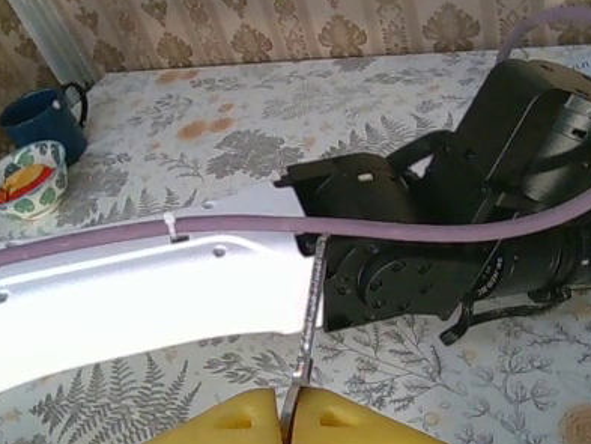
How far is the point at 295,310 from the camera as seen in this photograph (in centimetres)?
27.2

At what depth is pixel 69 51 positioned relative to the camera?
3.164 ft

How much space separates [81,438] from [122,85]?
2.011 ft

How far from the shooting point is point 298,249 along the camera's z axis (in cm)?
25.8

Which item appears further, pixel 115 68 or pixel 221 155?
pixel 115 68

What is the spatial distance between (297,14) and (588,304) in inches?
20.56

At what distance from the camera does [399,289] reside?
0.271 m

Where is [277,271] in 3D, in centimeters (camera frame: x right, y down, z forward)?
(-0.8, 2.2, 25.8)

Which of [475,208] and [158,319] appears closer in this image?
[158,319]

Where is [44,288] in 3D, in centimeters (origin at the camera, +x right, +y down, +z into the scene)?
(-10.4, 2.7, 24.0)

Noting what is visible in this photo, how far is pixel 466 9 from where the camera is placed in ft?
2.215

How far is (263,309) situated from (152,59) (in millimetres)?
758

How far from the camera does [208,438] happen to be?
76 millimetres

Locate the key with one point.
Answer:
(307, 321)

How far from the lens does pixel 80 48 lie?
3.186 ft

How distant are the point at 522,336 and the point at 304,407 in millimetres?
371

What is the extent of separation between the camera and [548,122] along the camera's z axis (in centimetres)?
26.1

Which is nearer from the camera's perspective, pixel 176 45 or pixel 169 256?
pixel 169 256
